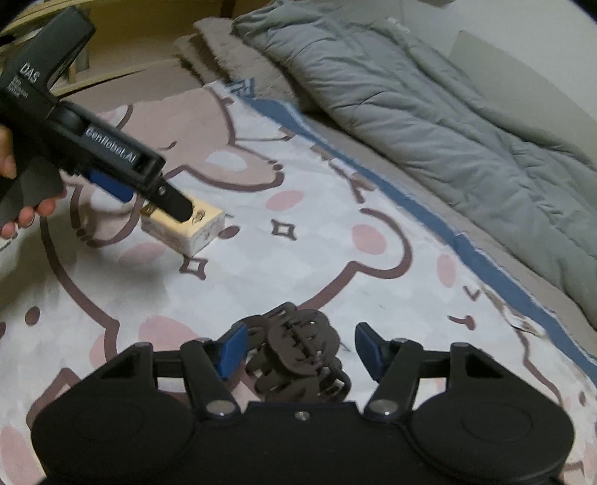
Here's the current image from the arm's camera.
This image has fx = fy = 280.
What's the distance from my viewpoint to the spot at (x=189, y=318), in cm? Roughly is fine. Say it as you would aloud. -> Twenty centimetres
What depth would a depth sensor at the camera report for the spot at (x=179, y=102), in cm? Roughly is fine. Say it as you would aloud. -> Forty-three centimetres
Of the two, the spot at (x=115, y=353) and the spot at (x=193, y=168), which is closest to the camera? -> The spot at (x=115, y=353)
Which one is farther, camera-wise: the spot at (x=169, y=283) or the spot at (x=456, y=144)? -> The spot at (x=456, y=144)
